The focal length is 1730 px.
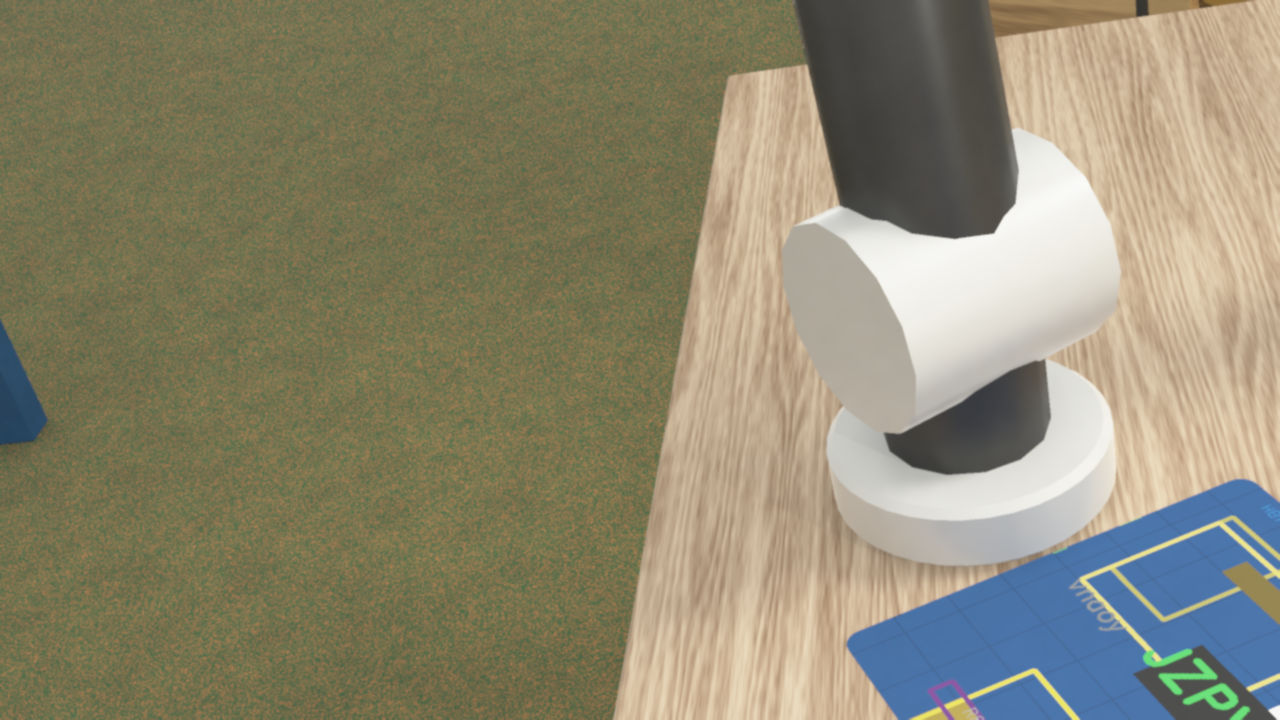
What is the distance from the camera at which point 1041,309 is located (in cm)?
76.1

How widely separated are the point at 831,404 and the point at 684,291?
140.7 cm

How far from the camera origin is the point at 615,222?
2.552m

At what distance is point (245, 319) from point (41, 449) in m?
0.351

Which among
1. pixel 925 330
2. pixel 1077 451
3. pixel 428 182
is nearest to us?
pixel 925 330

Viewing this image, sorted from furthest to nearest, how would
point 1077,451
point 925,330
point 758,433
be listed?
point 758,433 → point 1077,451 → point 925,330

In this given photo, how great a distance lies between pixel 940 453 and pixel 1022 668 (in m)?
0.110

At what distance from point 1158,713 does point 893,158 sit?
0.832ft

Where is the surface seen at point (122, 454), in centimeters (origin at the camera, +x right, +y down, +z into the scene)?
(-68.3, 12.5, 228.8)

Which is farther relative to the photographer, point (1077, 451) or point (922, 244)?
point (1077, 451)

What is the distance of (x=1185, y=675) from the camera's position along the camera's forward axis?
0.724 meters

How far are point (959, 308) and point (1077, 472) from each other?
11.2 cm

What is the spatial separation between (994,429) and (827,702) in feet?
0.488

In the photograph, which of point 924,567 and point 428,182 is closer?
point 924,567

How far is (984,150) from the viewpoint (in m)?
0.738

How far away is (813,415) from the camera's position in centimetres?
93.6

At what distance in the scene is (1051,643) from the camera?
75.6 cm

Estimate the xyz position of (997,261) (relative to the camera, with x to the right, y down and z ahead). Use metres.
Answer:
(0.154, -0.043, 0.749)

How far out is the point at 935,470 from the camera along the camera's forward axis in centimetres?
81.5

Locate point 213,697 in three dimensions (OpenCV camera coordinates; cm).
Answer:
(-45.1, 35.7, 183.4)

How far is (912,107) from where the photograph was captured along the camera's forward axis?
0.721 metres

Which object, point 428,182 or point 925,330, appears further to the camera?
point 428,182

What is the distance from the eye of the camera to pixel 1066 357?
0.933 metres
